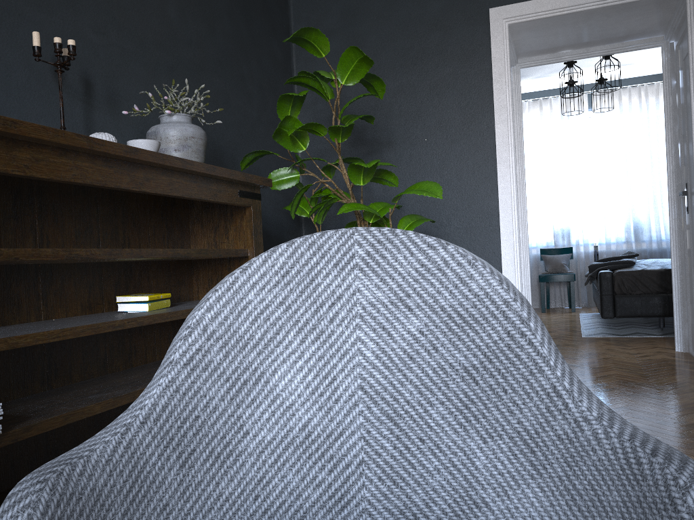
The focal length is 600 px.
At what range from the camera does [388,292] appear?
0.81 metres

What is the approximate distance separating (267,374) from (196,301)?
2111 mm

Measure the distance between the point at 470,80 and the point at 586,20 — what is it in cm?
86

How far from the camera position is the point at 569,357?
4245 millimetres

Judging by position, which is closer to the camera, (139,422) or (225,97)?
(139,422)

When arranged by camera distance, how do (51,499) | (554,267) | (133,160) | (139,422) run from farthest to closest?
(554,267) > (133,160) > (139,422) > (51,499)

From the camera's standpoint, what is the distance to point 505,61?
370cm

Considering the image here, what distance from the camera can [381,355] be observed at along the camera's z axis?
80cm

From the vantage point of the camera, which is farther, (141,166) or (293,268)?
(141,166)

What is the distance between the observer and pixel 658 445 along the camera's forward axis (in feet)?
1.84

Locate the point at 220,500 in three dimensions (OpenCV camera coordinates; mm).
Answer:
(-157, 287, 745)

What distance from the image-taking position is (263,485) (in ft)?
2.54

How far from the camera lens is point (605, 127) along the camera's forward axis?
7.69 meters

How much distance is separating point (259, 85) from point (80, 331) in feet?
7.78

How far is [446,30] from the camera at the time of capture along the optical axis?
3.84 m

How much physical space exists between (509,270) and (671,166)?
5.15 feet

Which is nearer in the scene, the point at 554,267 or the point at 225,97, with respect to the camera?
the point at 225,97

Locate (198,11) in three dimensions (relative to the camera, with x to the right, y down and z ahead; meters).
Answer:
(-0.78, -1.35, 3.15)

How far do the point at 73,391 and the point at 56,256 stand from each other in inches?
22.6

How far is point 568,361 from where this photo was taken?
13.5 ft

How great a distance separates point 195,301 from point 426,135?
194 cm

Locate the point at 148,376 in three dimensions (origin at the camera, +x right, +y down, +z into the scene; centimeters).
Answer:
(-75, 40, 227)

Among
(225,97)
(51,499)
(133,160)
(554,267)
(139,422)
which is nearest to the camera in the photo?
(51,499)
